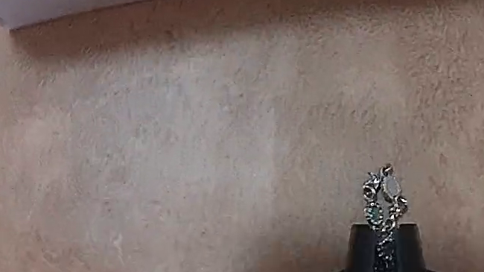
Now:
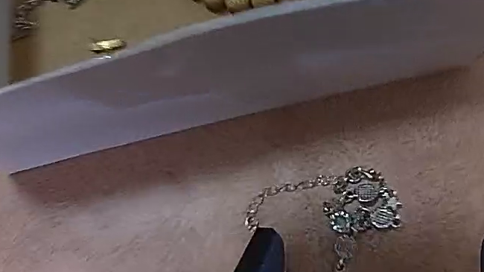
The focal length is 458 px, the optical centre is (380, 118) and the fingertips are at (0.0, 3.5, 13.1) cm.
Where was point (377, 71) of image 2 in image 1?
out of view
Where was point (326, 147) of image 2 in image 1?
[328, 21]
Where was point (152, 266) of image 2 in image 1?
[130, 122]
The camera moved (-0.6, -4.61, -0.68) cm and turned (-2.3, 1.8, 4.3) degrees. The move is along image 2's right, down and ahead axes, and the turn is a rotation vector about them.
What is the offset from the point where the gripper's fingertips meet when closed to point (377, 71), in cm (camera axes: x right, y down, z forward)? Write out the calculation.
Same point in image 1: out of view, so can't triangulate
Depth by eye: about 14.4 cm
Right of the camera = (x - centre x) * depth / focal length = (377 - 380) * 14.4 / 458 = -0.1 cm
Down from the camera = (y - centre y) * depth / focal length = (71 - 118) * 14.4 / 458 = -1.5 cm
Offset = (right, down, depth) - fingertips = (-0.1, -1.5, 14.4) - (0.0, 3.5, 13.1) = (-0.1, -5.0, 1.3) cm
Between the fingers? no
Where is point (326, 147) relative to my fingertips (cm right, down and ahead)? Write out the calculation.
Same point in image 1: (328, 21)
Lens distortion: small
With the camera's turn undone = (328, 21) rotated by (2.3, -1.8, -4.3) degrees = (305, 6)
Parallax in y = 6 - 147 = -141 px
Pixels from centre = 6 - 118 = -112 px
Depth = (focal length * move down - pixels from centre * move ahead) / parallax = (458 * (-4.61) - (-112) * (-0.68)) / (-141) = (-2111.38 - 76.16) / (-141) = -2187.54 / (-141) = 15.5 cm
Right of the camera = (x - centre x) * depth / focal length = (326 - 380) * 15.5 / 458 = -1.8 cm
Down from the camera = (y - centre y) * depth / focal length = (147 - 118) * 15.5 / 458 = 1.0 cm
Offset = (right, down, depth) - fingertips = (-1.8, 1.0, 15.5) - (0.0, 3.5, 13.1) = (-1.8, -2.5, 2.4) cm
Between the fingers? no
